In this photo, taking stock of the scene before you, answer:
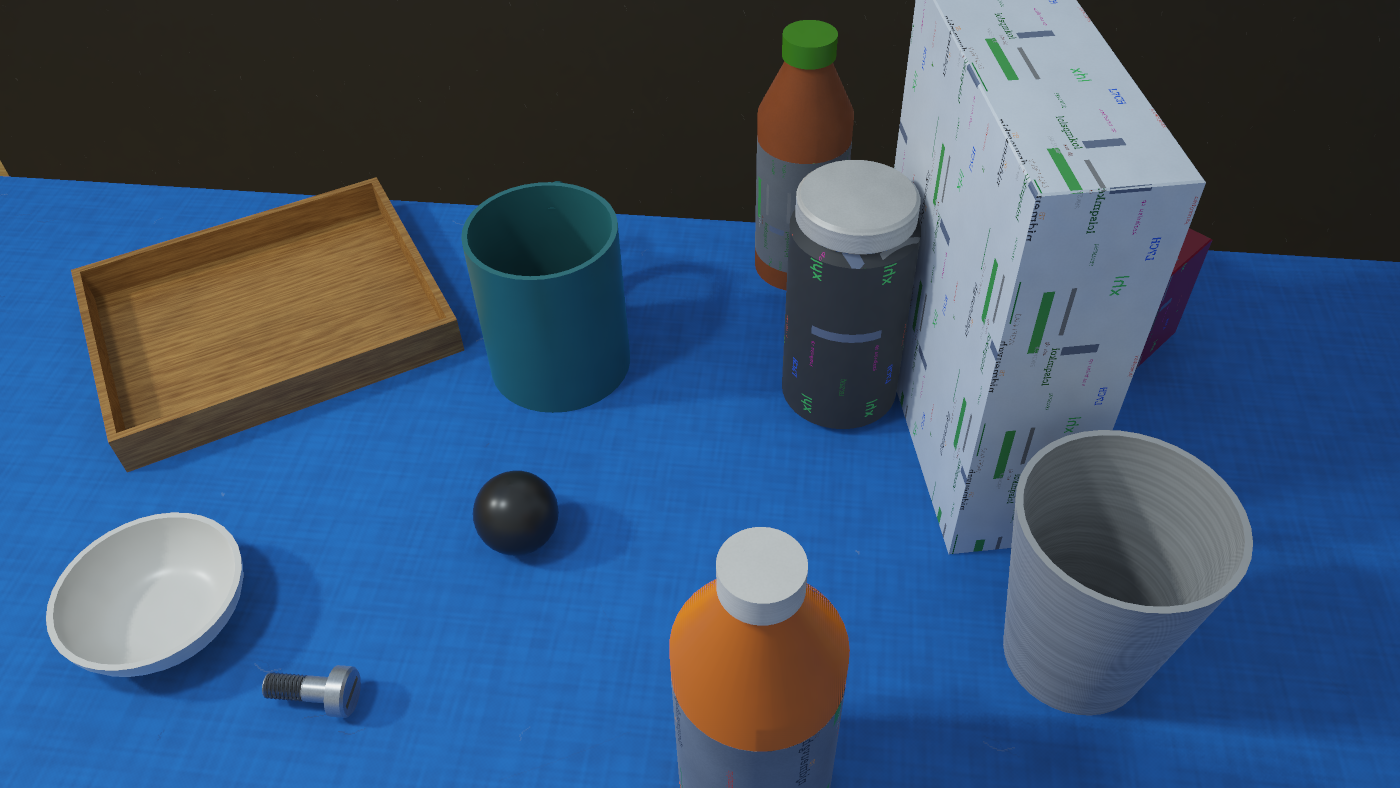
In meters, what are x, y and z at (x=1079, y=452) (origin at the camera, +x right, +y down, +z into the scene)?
(0.164, 0.025, 0.479)

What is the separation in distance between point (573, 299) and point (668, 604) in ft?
0.539

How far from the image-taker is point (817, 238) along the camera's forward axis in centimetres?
53.0

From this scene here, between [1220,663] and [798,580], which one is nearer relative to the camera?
[798,580]

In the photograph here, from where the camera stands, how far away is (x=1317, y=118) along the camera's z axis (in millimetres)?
1023

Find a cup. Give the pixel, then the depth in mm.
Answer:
(1120,548), 510 mm

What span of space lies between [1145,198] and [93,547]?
0.501 metres

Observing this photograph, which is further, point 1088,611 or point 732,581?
point 1088,611

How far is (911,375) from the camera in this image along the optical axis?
0.603 metres

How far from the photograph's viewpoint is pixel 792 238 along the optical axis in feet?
1.797

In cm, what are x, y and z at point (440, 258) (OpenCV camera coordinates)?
(-17.1, -9.0, 73.2)

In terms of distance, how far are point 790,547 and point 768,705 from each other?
2.18 inches

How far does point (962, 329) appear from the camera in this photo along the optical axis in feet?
1.650

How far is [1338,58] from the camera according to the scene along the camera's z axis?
0.979 metres

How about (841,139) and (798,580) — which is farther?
(841,139)

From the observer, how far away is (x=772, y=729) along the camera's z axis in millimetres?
376

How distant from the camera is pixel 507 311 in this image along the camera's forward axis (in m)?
0.583

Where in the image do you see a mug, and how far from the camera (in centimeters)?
[552,316], 58.2 centimeters

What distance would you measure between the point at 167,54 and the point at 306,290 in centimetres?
58.5
